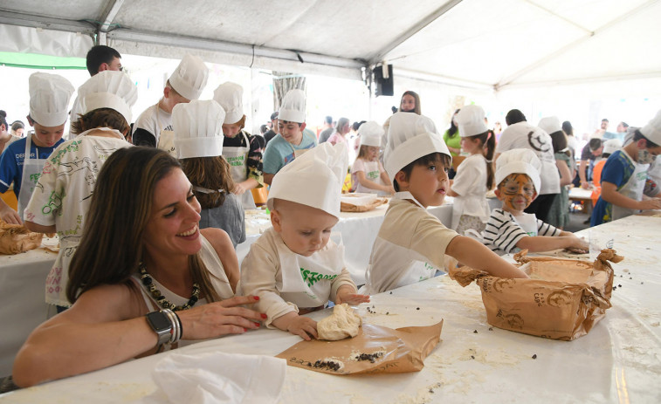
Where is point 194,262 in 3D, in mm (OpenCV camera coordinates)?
(-470, 208, 1465)

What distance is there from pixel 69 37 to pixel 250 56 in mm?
2235

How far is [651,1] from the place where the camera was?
677cm

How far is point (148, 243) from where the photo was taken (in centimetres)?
135

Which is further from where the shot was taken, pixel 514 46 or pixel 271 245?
pixel 514 46

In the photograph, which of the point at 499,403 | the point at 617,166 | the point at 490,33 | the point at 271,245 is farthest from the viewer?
the point at 490,33

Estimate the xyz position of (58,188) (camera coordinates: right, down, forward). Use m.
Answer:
(-1.26, -0.06, 1.96)

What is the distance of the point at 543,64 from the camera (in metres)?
8.60

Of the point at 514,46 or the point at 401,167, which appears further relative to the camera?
the point at 514,46

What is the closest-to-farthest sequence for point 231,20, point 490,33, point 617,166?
point 617,166
point 231,20
point 490,33

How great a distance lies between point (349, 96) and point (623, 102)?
7.68 m

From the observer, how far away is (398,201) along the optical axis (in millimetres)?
2004

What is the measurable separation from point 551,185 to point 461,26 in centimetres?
383

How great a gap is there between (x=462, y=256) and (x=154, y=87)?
26.6 feet

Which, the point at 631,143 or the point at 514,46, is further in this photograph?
the point at 514,46

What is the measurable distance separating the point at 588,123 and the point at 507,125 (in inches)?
414

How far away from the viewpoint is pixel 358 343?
121 cm

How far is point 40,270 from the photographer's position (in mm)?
2268

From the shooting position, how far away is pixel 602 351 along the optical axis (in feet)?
3.92

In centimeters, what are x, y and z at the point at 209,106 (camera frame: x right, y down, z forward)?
(-71, -56, 248)

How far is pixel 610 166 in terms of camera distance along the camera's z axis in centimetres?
392

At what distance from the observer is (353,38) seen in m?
6.69

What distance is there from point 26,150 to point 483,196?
12.0 feet
